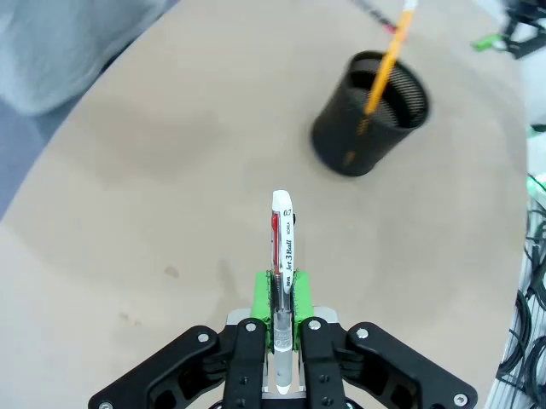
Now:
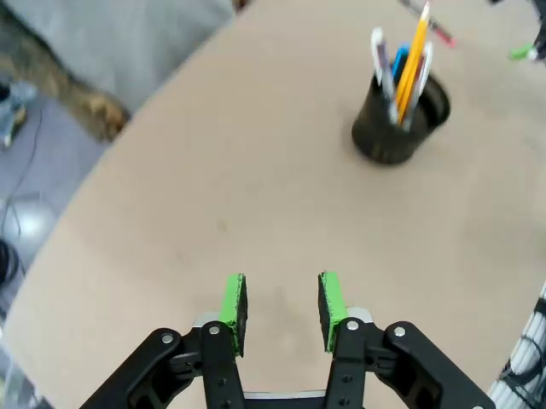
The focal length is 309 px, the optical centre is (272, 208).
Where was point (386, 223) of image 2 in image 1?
[360, 238]
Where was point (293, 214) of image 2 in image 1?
[252, 239]
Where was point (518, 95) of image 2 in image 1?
[469, 90]
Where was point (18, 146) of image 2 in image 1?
out of view
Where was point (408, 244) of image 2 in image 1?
[386, 257]
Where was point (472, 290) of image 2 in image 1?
[455, 296]
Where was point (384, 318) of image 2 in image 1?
hidden
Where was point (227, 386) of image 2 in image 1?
on the gripper
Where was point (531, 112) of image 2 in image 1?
[483, 107]
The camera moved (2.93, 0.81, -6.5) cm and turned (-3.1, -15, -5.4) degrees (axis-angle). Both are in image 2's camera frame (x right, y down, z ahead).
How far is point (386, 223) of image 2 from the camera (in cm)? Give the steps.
Match in image 1: (360, 238)
Lens distortion: too large to triangulate
Depth ≈ 32.5 cm
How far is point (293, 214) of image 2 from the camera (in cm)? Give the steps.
Match in image 1: (252, 239)
Lens distortion: small
Without the rotation = (252, 239) rotated by (3.1, 15, 5.4) degrees = (331, 224)
Disparity in x = 331 − 293 = 38 px
Pixels from centre = 331 − 272 = 59 px
Depth = (focal length × move right − pixels from centre × move ahead) / disparity = (309 × 2.93 − 59 × (-6.5)) / 38 = (905.37 − (-383.5)) / 38 = 1288.87 / 38 = 33.9 cm
